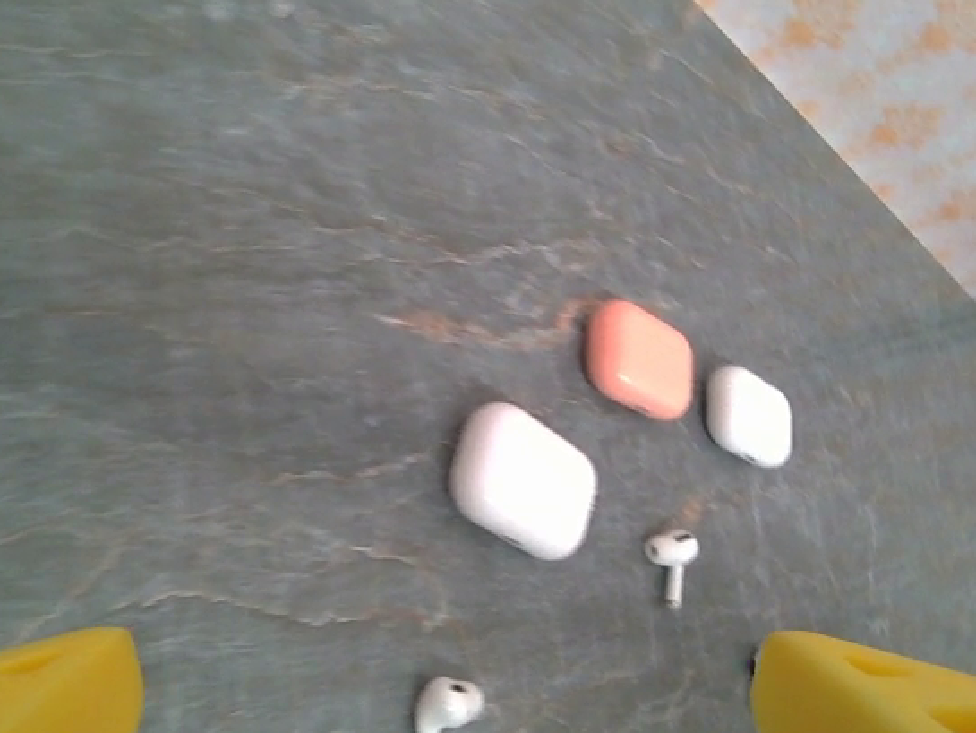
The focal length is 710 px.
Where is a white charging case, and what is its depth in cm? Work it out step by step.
Pixel: (523, 482)
Endpoints: (495, 532), (553, 431)
Size in the image = √((553 - 495)² + (532 - 431)²) = 116 px
True size ≈ 4.2 cm
Distance from the camera = focal length · true size / size in the image = 710 · 4.2 / 116 = 25.7 cm
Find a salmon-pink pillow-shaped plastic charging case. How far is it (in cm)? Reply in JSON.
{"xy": [638, 357], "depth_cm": 29.9}
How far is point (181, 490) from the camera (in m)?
0.190
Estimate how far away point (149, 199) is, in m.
0.201
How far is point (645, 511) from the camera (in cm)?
31.3
